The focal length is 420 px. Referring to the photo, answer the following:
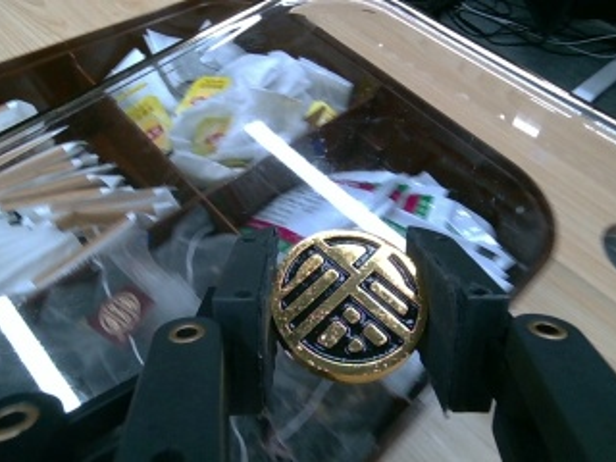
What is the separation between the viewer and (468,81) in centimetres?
35.1

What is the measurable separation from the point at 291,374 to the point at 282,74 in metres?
0.176

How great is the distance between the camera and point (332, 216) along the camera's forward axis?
20.3 cm

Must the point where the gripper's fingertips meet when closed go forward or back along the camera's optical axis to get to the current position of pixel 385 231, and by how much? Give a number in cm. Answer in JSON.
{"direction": "forward", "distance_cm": 8.9}

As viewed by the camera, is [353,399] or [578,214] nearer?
[353,399]

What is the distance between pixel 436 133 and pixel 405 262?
0.158 meters

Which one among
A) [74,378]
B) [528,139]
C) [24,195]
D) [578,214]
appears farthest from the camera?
[528,139]

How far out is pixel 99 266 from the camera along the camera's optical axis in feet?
0.546

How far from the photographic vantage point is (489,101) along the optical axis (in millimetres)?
339

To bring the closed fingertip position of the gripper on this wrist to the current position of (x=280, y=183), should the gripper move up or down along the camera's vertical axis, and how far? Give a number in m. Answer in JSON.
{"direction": "up", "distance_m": 0.035}

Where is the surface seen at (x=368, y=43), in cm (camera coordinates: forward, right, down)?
(36.7, 5.3, -16.5)

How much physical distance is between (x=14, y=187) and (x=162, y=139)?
7.6 centimetres

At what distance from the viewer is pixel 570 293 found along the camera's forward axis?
246 millimetres

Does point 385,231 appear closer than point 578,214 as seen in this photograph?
Yes

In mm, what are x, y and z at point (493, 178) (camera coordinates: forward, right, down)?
(217, 97, -28)

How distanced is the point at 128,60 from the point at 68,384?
18.7 centimetres

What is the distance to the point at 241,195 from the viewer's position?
0.211 metres

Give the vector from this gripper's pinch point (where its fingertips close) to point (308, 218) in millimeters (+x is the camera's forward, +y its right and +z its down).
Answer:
(95, -8, -15)

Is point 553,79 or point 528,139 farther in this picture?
point 553,79

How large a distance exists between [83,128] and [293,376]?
181 millimetres

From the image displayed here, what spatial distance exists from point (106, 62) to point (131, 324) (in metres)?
0.172

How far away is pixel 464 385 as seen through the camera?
0.076 m

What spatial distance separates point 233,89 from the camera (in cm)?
22.7

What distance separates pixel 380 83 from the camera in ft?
0.789

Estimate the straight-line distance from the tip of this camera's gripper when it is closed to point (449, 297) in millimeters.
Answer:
40

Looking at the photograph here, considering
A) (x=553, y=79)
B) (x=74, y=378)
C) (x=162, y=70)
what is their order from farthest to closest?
(x=553, y=79)
(x=162, y=70)
(x=74, y=378)

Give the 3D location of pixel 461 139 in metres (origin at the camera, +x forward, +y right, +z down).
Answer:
(0.221, 0.081, -0.048)
